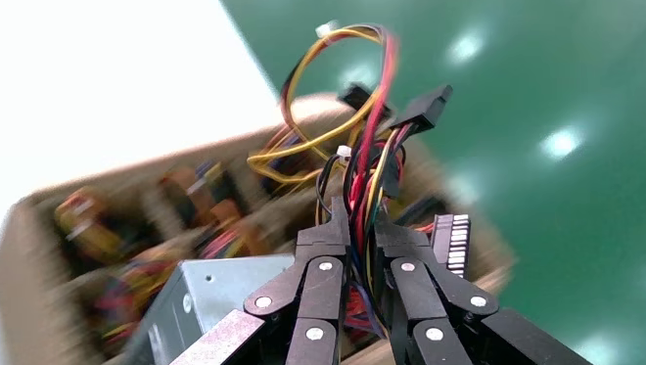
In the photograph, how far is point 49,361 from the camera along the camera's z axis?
0.971ft

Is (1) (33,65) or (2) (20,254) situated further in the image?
(1) (33,65)

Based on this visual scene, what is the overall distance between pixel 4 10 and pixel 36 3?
5.6cm

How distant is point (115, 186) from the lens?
406mm

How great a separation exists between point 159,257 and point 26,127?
49.1cm

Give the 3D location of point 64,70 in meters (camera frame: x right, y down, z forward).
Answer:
(-0.460, -0.197, 0.774)

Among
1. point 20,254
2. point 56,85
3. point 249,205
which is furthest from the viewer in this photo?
point 56,85

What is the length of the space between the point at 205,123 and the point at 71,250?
434 mm

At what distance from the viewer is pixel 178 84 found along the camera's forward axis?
81.8cm

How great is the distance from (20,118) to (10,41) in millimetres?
182

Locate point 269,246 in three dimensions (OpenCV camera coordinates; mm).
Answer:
(-54, 65, 428)

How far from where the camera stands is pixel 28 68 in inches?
29.91

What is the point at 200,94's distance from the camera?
81.6 centimetres

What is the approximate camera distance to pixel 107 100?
0.760m

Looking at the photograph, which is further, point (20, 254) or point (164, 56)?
point (164, 56)

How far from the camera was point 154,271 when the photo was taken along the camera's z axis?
0.365 metres

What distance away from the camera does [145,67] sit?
823 millimetres

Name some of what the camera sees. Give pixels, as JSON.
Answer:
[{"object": "wires", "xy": [353, 95]}, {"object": "box", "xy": [207, 291]}]
